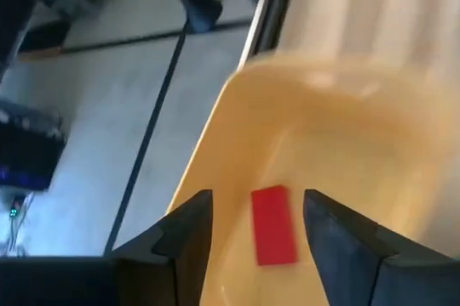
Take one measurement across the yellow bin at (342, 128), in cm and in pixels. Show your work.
Real size: about 16.0 cm
Edge pixels: (196, 148), (420, 231)
Size in the image = sqrt((420 - 196)^2 + (231 - 148)^2) = 239 px
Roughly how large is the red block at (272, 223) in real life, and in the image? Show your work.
Real size: about 5.8 cm
Edge pixels: (268, 188), (277, 263)
Size in the image = sqrt((277 - 268)^2 + (263 - 188)^2) = 76 px
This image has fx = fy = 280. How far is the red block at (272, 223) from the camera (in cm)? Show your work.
Distance from the camera = focal length * real size / size in the image = 280 * 5.8 / 76 = 21.4 cm
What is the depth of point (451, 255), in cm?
16.8
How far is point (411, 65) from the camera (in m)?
0.21
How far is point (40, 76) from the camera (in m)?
3.18
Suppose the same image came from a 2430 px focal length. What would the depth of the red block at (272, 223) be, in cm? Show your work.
Distance from the camera = focal length * real size / size in the image = 2430 * 5.8 / 76 = 185.4 cm
